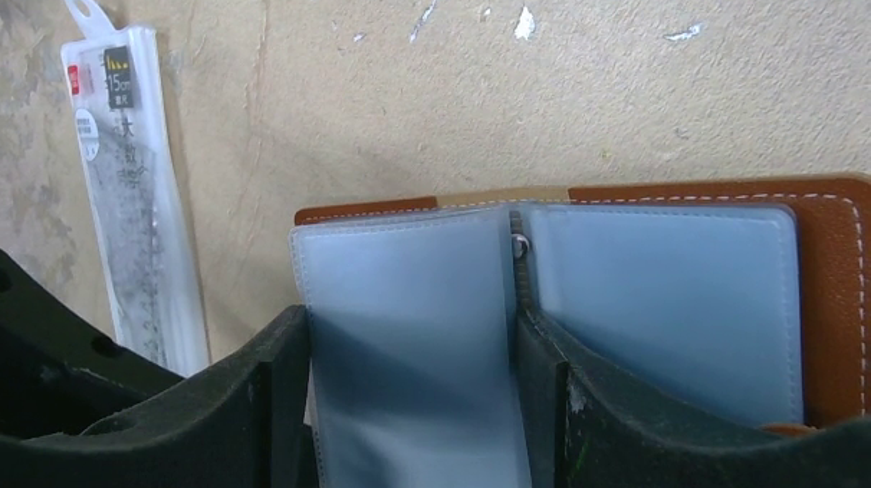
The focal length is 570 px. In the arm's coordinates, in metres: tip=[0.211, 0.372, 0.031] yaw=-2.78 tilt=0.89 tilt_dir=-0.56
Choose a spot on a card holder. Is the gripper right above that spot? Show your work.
Card holder: pixel (408, 297)
Going straight down, the gripper lands at: (416, 318)
Error right in the image ≈ 0.004 m
Error up in the image ≈ 0.009 m
Image right, in the arm's axes = (cos(yaw), sin(yaw)) = (cos(-2.78), sin(-2.78)) = (-0.935, -0.354)
Image up, in the arm's axes = (-sin(yaw), cos(yaw)) = (0.354, -0.935)
Move = error right × image right + error up × image up = 0.004 × (-0.935, -0.354) + 0.009 × (0.354, -0.935) = (-0.001, -0.010) m
New position = tip + move = (0.211, 0.372) + (-0.001, -0.010) = (0.210, 0.362) m
Distance to move = √((-0.001)² + (-0.010)²) = 0.010 m
Lined up (within 0.02 m)? 0.010 < 0.02, so yes
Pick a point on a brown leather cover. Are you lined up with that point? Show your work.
Brown leather cover: pixel (831, 207)
Going straight down, the gripper lands at: (416, 318)
Error right in the image ≈ 0.086 m
Error up in the image ≈ 0.035 m
Image right, in the arm's axes = (cos(yaw), sin(yaw)) = (cos(-2.78), sin(-2.78)) = (-0.935, -0.354)
Image up, in the arm's axes = (-sin(yaw), cos(yaw)) = (0.354, -0.935)
Move = error right × image right + error up × image up = 0.086 × (-0.935, -0.354) + 0.035 × (0.354, -0.935) = (-0.068, -0.063) m
New position = tip + move = (0.211, 0.372) + (-0.068, -0.063) = (0.143, 0.309) m
Distance to move = √((-0.068)² + (-0.063)²) = 0.093 m
Lined up (within 0.02 m)? 0.093 ≥ 0.02, so no
